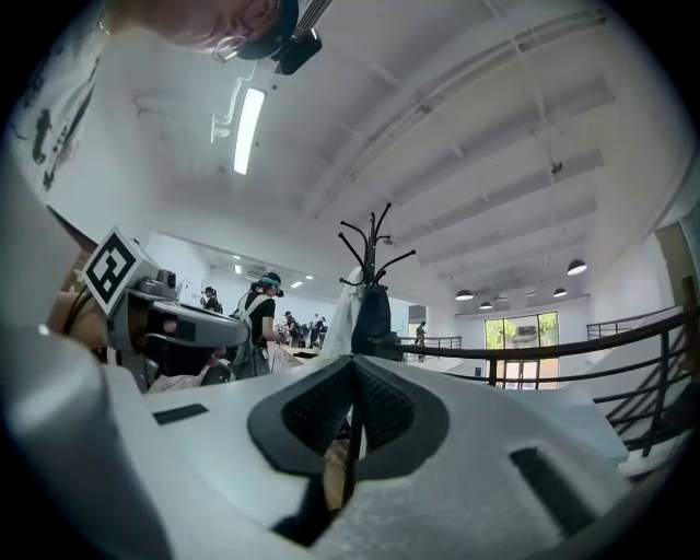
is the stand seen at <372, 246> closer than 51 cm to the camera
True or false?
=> false
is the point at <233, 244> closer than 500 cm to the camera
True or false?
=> true
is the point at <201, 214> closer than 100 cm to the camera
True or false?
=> false
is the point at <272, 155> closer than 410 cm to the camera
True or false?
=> true
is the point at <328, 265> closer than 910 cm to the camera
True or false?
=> true
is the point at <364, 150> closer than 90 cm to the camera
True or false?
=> false
